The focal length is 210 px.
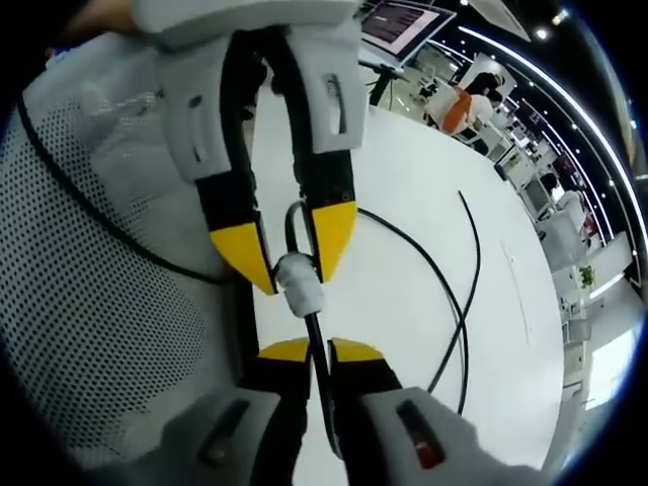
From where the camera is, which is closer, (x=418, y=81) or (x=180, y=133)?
(x=180, y=133)

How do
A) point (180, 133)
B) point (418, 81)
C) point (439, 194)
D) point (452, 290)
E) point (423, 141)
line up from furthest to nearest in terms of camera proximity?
point (418, 81) → point (423, 141) → point (439, 194) → point (452, 290) → point (180, 133)

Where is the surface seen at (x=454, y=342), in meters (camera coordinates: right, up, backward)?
(0.179, -0.134, -0.235)

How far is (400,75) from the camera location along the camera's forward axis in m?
0.371

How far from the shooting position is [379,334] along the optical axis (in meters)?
0.213

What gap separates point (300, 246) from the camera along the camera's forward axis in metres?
0.234

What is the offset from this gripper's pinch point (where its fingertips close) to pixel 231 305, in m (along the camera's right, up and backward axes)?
(-0.094, 0.004, -0.063)

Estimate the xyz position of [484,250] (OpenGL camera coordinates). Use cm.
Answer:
(33.7, -1.0, -36.0)

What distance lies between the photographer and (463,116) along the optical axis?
1684 millimetres

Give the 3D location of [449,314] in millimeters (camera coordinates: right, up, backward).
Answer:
(176, -97, -256)

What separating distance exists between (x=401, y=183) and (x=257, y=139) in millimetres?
254

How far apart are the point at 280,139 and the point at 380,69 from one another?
0.980ft

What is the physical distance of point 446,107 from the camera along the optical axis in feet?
5.861

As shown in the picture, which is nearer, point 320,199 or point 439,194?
point 320,199

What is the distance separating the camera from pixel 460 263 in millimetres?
310

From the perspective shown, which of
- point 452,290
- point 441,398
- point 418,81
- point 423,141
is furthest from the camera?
point 418,81

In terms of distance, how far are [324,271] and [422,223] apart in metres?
0.271

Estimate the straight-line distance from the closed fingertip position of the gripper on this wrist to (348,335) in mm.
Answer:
86

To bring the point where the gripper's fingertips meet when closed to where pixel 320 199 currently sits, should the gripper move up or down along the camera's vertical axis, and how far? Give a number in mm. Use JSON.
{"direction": "up", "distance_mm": 81}

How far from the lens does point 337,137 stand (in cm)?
7.7

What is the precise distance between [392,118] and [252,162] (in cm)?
44.2

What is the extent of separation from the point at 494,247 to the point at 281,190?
1.555 feet

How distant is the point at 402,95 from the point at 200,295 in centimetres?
465.3

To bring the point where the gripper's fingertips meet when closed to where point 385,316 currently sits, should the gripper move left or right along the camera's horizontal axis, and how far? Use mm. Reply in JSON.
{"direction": "right", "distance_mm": 64}

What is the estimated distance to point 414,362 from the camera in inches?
8.21

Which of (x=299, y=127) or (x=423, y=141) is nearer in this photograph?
(x=299, y=127)

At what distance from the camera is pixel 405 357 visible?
20.9cm
